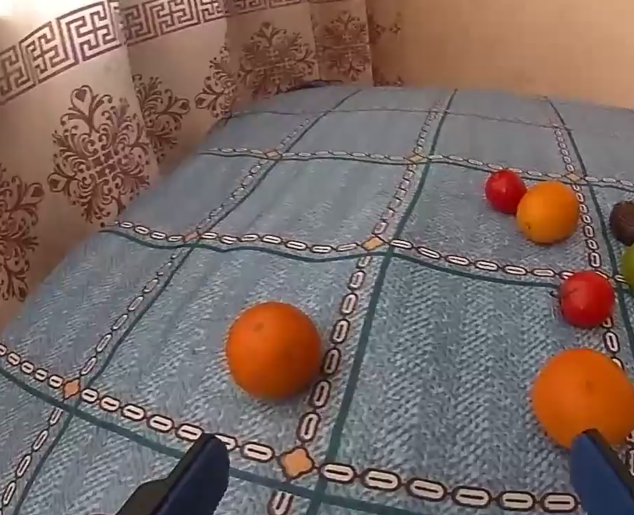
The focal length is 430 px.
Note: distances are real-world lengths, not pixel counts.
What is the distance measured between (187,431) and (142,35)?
0.454 metres

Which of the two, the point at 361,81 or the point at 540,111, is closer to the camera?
the point at 540,111

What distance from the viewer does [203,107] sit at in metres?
0.495

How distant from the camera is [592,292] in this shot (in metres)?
0.162

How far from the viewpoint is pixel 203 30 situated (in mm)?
449

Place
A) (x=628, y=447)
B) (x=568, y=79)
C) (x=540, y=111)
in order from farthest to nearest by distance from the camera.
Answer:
(x=568, y=79)
(x=540, y=111)
(x=628, y=447)

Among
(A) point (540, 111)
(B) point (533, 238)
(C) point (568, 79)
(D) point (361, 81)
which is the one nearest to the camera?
(B) point (533, 238)

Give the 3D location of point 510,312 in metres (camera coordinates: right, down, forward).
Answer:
(0.090, 0.025, 0.185)

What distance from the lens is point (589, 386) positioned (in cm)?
11.5

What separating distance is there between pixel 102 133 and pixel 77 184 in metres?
0.052

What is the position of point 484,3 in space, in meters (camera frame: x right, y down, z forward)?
(0.403, -0.698, 0.940)

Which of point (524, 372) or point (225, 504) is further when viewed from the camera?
point (524, 372)

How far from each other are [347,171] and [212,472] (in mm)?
263

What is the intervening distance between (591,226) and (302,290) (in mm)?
185

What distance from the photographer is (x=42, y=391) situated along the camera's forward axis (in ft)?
0.603

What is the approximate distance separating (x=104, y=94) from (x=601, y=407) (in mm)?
404

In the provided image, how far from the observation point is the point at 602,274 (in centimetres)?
19.5

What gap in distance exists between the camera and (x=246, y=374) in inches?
6.09

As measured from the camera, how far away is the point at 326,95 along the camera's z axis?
0.532 metres

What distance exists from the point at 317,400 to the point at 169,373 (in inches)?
2.83

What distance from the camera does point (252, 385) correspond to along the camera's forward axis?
6.13 inches

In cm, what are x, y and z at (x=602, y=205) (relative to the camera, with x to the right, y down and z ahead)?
(19.7, -4.3, 25.1)
